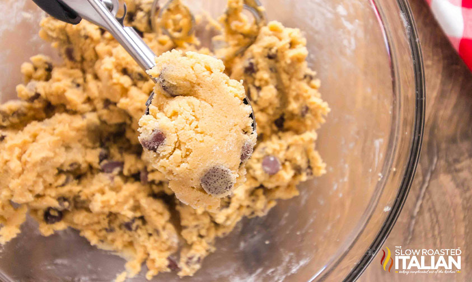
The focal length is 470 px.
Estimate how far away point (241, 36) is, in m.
0.241
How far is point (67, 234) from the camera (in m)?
0.223
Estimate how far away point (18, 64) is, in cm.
22.8
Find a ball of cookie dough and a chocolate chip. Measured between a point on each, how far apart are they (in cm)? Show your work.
Ball of cookie dough: pixel (197, 128), depth ≈ 17.4 cm
Chocolate chip: pixel (217, 181), depth ≈ 17.2 cm
Gap across the image ≈ 2.1 cm
Depth gap = 17.4 - 17.2 = 0.2 cm
Distance = √(gap across the image² + depth gap²) = √(2.1² + 0.2²) = 2.1 cm
